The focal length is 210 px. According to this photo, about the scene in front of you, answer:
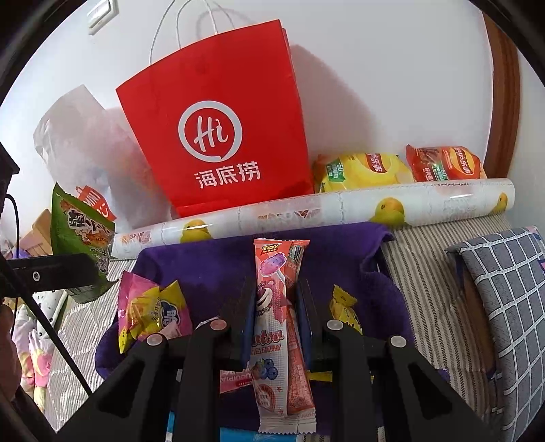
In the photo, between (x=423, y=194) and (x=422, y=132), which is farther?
(x=422, y=132)

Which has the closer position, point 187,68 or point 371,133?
point 187,68

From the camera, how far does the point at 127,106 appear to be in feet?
0.624

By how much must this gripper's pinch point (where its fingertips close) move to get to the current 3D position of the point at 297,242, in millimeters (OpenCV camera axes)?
(12, -30, 5)

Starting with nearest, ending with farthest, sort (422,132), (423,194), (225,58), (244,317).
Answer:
1. (244,317)
2. (225,58)
3. (423,194)
4. (422,132)

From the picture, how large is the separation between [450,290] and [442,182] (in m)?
0.150

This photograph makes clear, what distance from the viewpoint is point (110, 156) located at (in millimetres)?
240

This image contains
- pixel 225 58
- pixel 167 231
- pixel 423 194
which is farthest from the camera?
pixel 167 231

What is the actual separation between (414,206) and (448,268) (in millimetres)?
94

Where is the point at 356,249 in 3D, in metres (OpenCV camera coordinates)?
(0.086, 0.019, 0.216)

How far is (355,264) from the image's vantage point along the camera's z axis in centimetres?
21.3

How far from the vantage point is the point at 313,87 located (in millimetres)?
279

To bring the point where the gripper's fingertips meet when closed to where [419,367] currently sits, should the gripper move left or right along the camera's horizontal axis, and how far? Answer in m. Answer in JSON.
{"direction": "right", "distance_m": 0.048}

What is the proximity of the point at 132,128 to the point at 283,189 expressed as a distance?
0.237 metres

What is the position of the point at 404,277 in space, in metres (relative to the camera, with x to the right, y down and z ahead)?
(0.150, 0.054, 0.211)

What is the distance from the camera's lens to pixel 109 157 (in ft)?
0.779

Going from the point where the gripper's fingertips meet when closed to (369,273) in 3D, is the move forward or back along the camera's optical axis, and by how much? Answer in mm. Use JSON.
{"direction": "forward", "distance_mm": 61}

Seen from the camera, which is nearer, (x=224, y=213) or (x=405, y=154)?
(x=224, y=213)

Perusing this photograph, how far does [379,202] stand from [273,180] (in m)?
0.139

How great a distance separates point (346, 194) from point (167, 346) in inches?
9.25

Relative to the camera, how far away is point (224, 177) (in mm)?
278

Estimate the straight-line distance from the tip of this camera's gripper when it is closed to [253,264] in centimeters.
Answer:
13.5

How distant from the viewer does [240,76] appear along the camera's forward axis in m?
0.179

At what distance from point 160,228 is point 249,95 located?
22.0cm

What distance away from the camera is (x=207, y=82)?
18.2 cm

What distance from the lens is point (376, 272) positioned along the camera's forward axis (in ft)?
0.617

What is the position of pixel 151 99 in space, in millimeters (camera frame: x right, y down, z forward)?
(-157, -166, 190)
